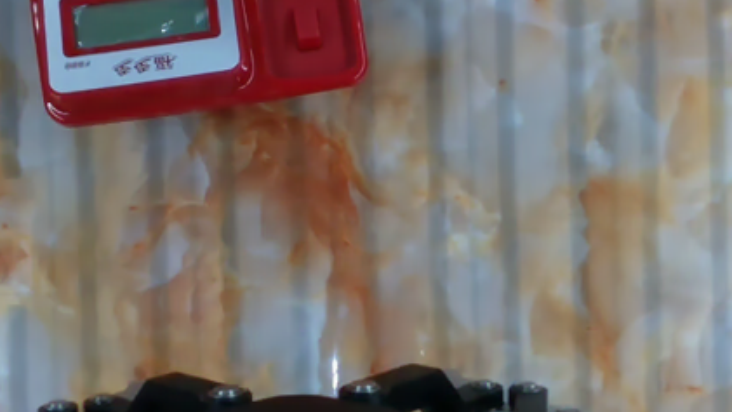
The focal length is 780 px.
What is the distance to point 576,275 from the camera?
0.47 m

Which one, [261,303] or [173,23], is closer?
[173,23]

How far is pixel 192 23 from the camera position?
1.235 feet

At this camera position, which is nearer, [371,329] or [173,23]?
[173,23]

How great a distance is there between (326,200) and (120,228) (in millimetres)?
118

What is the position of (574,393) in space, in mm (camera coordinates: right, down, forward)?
(119, 107, 468)

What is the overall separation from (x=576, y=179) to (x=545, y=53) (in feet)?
0.24

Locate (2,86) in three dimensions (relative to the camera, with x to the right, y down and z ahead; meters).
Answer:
(-0.204, -0.067, 0.427)

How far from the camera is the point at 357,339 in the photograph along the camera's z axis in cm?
45.5

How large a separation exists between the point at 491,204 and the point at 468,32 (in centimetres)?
9.9

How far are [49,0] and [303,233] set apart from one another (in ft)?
0.60

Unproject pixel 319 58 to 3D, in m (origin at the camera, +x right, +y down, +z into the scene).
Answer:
(-0.024, -0.075, 0.396)

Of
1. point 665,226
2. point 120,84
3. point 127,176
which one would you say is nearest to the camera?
point 120,84

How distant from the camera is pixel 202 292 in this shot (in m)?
0.45

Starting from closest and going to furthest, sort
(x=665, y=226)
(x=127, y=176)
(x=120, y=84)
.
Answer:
(x=120, y=84) → (x=127, y=176) → (x=665, y=226)

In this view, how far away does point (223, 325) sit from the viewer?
447mm

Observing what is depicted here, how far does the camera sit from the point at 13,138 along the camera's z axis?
0.43m

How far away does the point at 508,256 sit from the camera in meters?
0.46

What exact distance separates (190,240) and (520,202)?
19.0 cm

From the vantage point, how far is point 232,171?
44.2 centimetres

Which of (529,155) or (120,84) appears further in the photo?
(529,155)

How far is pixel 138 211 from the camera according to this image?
1.438ft

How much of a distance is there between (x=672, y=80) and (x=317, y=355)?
0.26 meters
